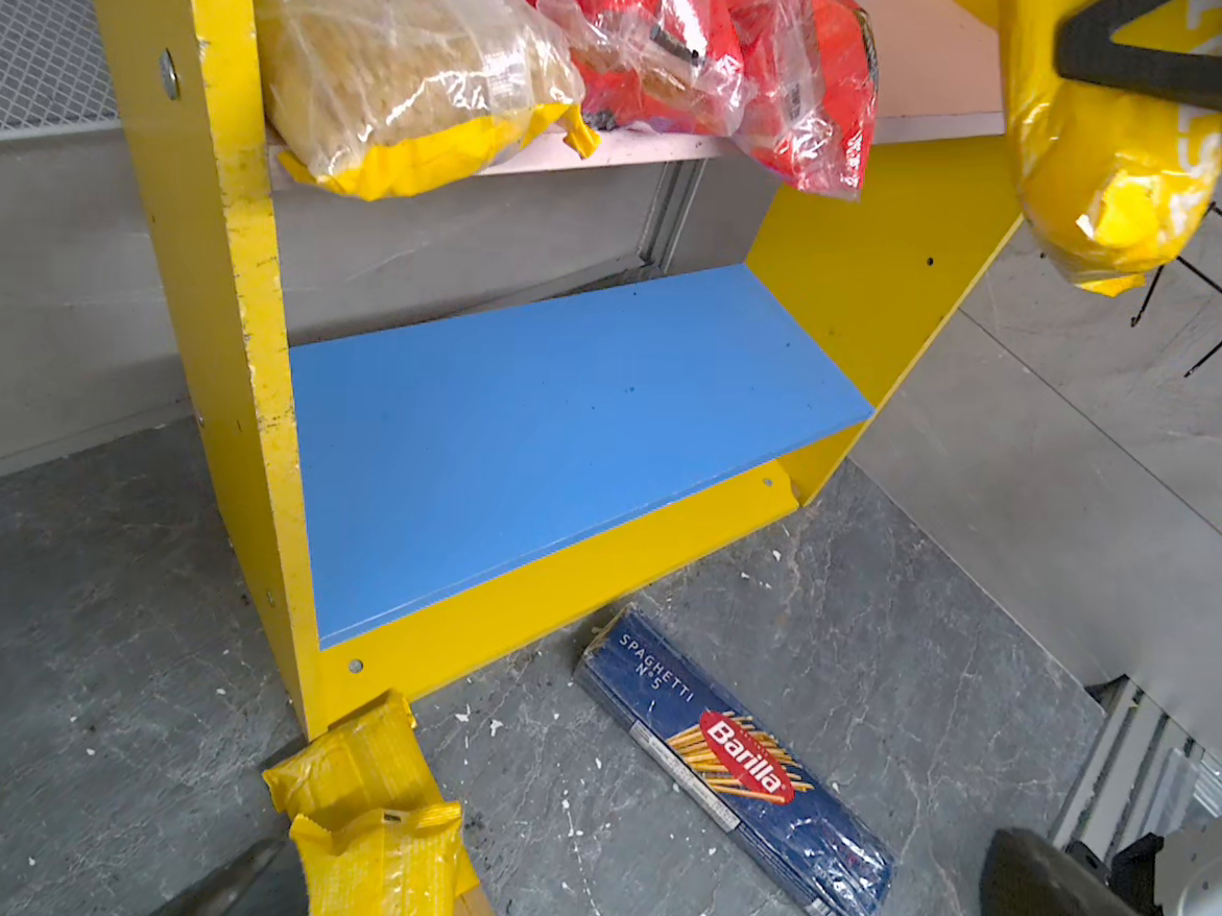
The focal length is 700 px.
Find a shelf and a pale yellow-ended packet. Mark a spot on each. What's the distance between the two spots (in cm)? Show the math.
Shelf: at (237, 341), depth ≈ 22.1 cm
Pale yellow-ended packet: at (396, 48), depth ≈ 16.0 cm
Difference across the image ≈ 8.9 cm
Depth difference = 22.1 - 16.0 = 6.1 cm
Straight-line distance = √(difference across the image² + depth difference²) = √(8.9² + 6.1²) = 10.8 cm
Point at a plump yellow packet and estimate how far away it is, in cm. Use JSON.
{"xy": [1101, 176], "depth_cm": 23.0}
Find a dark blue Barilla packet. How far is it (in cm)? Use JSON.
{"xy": [742, 773], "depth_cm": 50.5}
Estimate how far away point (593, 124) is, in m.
0.227
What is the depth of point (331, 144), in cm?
15.5
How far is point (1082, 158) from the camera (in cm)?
23.4
